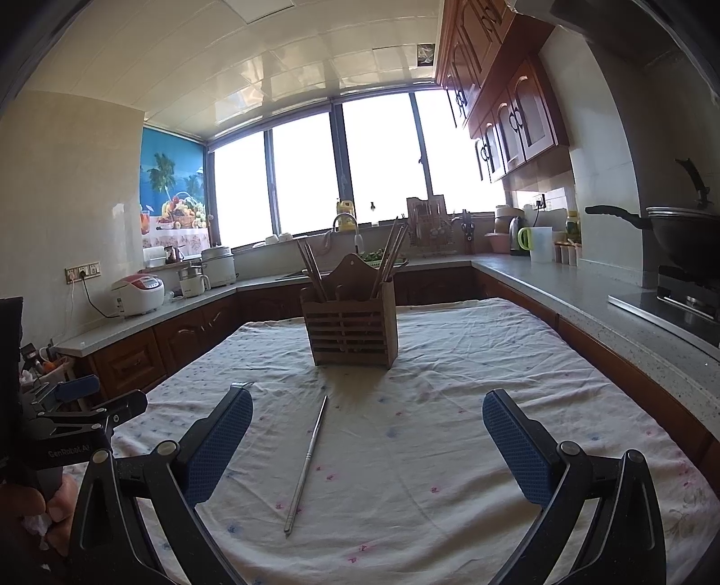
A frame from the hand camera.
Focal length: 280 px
<question>Check the photo: how much farther is the point at (x=224, y=198) than the point at (x=364, y=519)? Roughly is fine.</question>
<answer>Taking the point at (x=364, y=519) as the reference, the point at (x=224, y=198) is farther away by 211 cm.</answer>
<question>camera to the point at (x=326, y=213) distance pls
Roughly is fine.</question>
<answer>The point at (x=326, y=213) sits 220 cm from the camera.</answer>
<question>Tell me the distance between the camera and the point at (x=267, y=218). Roughly is fine.</question>
<answer>The distance from the camera to the point at (x=267, y=218) comes out to 227 cm.</answer>
<question>Between the point at (x=284, y=446) and the point at (x=454, y=369), which is at greater depth?</question>
<answer>Of the point at (x=284, y=446) and the point at (x=454, y=369), the more distant from the viewpoint is the point at (x=454, y=369).</answer>
<question>In three-dimensional space, how far apart are the point at (x=224, y=198) and the point at (x=326, y=213)? Roughly is fine.</question>
<answer>Going straight from the point at (x=224, y=198) to the point at (x=326, y=213) covers 109 cm.</answer>
